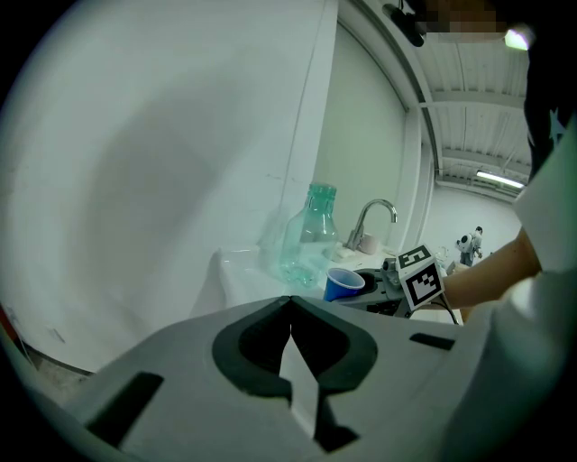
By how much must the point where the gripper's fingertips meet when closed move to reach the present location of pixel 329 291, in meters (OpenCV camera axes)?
(0.065, 0.058, 0.121)

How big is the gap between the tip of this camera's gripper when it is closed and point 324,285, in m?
0.255

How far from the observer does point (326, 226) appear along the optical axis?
304mm

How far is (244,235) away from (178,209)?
17.2cm

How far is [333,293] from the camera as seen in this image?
0.732ft

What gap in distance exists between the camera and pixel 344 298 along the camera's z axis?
20.9 centimetres

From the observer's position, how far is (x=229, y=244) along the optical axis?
337mm

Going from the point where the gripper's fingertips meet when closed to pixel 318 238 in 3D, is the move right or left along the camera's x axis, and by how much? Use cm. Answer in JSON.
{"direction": "right", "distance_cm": 5.8}

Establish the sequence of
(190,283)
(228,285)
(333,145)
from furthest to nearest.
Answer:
(333,145) > (190,283) > (228,285)

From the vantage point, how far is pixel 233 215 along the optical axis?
0.323 m

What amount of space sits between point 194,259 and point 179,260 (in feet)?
0.119

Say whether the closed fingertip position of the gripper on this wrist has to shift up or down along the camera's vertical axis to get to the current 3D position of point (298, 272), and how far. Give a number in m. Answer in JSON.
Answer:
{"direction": "down", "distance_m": 0.051}

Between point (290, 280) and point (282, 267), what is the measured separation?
0.038 meters

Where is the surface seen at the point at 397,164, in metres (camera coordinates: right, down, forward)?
(1.254, -0.761, 1.248)

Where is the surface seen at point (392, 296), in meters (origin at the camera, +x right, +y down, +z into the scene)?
(0.161, 0.104, 0.169)

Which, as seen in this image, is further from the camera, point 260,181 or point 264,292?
point 260,181

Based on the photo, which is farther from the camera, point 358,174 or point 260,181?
point 358,174

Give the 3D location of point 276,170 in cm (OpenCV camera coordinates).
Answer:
(-3.5, -16.2, 34.8)

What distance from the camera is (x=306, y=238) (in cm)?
29.3

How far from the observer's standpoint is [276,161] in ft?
1.121

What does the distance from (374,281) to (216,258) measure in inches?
14.41

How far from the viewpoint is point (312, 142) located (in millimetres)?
377

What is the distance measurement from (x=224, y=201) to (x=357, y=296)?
33.9 centimetres

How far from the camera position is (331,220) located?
0.311 m

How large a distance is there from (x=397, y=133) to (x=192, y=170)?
1.940 m

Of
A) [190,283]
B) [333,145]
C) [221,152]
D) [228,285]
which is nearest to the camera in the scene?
[228,285]

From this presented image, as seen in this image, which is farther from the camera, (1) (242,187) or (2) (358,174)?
(2) (358,174)
